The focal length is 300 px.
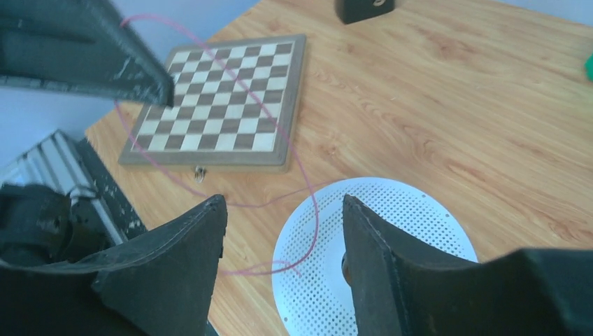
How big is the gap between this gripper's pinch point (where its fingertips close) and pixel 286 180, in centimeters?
29.2

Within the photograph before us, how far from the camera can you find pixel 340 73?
528 millimetres

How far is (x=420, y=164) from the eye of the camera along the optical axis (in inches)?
16.16

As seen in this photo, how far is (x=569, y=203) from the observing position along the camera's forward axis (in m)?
0.348

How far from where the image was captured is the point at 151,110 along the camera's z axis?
0.541 m

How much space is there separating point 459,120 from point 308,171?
23.1cm

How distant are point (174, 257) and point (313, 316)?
23.2cm

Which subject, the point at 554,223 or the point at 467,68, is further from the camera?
the point at 467,68

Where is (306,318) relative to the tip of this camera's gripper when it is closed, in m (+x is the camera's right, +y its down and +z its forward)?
(0.018, 0.125, 0.133)

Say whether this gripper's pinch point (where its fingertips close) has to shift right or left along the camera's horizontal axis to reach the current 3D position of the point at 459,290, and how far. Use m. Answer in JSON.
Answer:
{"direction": "right", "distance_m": 0.032}

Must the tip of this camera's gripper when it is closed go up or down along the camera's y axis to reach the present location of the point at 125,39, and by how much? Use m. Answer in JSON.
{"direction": "up", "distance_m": 0.071}

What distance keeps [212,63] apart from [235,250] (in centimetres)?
36.3

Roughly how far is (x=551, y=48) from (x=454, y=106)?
18.8 centimetres

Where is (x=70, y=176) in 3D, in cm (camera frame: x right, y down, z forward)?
(-40.0, 1.9, 53.2)

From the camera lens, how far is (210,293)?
122 mm

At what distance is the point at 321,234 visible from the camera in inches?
12.62

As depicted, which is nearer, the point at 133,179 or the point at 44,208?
the point at 44,208

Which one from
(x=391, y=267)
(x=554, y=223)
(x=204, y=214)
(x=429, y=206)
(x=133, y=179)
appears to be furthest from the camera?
(x=133, y=179)

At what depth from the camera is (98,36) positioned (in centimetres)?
12.2

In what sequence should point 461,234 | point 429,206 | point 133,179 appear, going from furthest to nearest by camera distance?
1. point 133,179
2. point 429,206
3. point 461,234

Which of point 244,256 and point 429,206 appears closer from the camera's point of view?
point 429,206

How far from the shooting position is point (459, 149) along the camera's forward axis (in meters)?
0.410

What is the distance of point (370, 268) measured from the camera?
92 millimetres

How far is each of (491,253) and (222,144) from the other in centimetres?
38.5

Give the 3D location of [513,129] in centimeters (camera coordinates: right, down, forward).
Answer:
(30.3, -5.1, 40.9)

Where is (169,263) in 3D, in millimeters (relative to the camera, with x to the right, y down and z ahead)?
(-35, 27, 84)

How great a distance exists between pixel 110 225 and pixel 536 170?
0.603 m
